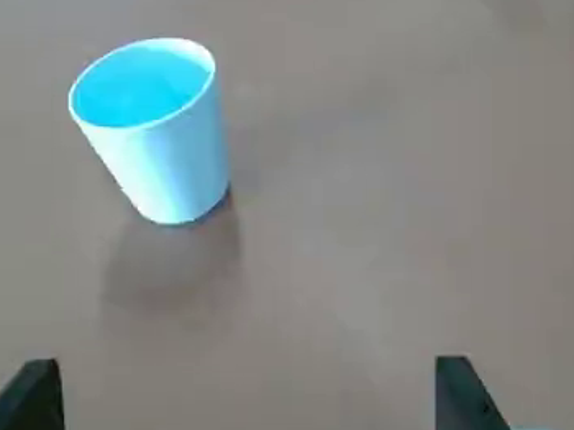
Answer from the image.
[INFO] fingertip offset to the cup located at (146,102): 7.4 cm to the left, 5.1 cm up, 21.6 cm forward
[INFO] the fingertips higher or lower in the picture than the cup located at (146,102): lower
